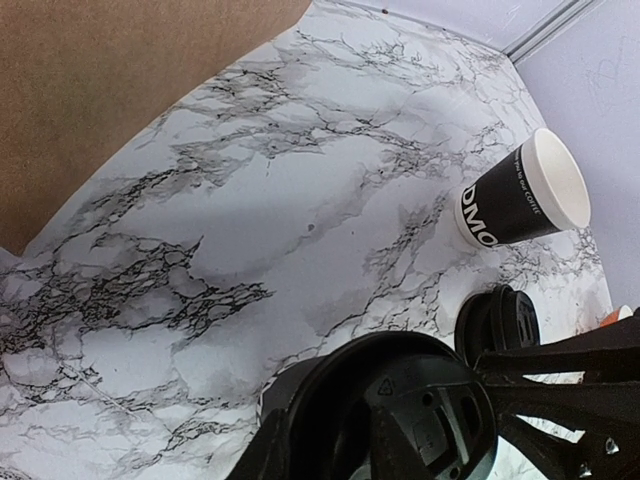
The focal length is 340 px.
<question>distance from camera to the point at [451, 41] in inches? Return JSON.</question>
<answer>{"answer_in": 17.1}</answer>
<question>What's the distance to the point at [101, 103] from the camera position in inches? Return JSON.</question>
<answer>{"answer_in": 5.7}</answer>
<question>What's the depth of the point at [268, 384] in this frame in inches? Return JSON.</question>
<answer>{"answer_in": 7.8}</answer>
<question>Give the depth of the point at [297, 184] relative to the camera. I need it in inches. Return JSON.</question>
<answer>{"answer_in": 9.7}</answer>
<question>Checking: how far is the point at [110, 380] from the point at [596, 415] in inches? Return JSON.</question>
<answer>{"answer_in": 9.2}</answer>
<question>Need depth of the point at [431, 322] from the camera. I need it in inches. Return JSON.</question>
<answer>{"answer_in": 10.3}</answer>
